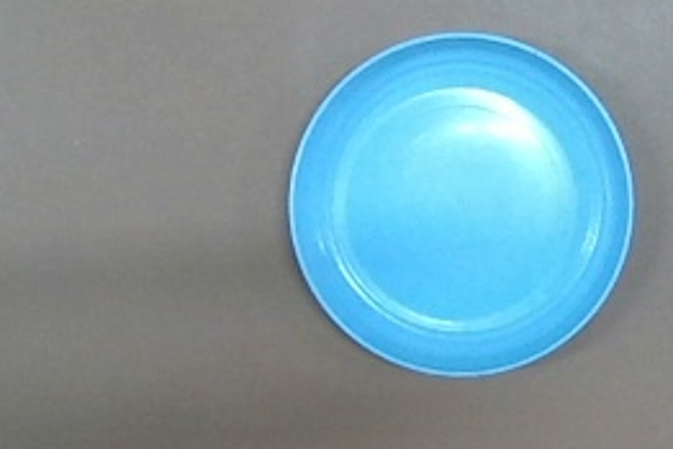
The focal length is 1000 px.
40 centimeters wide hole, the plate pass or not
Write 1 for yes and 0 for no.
1
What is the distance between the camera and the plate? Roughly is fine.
Roughly 58 centimeters
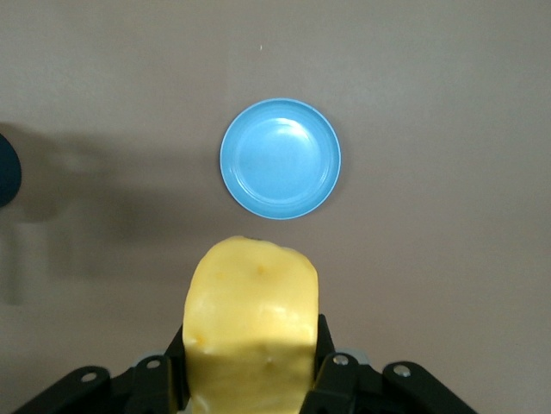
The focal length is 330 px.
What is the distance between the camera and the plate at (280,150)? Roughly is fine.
Roughly 56 centimeters
